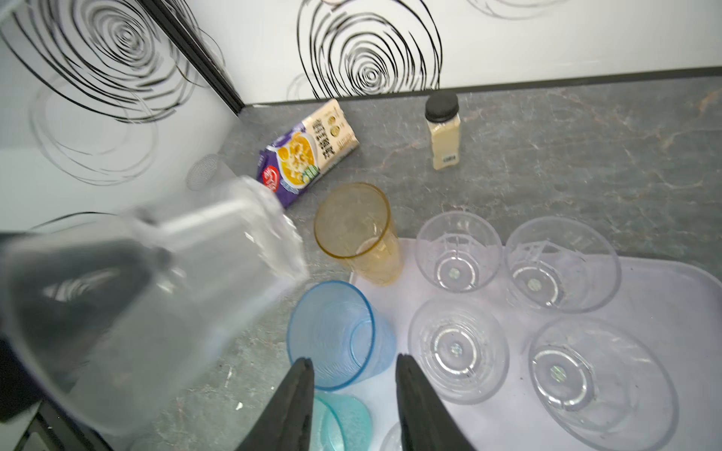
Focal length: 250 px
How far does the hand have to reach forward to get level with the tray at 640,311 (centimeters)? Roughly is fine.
Roughly 13cm
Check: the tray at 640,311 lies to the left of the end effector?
No
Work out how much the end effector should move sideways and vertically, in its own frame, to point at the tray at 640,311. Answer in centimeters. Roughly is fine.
Right: 30cm, then down: 10cm
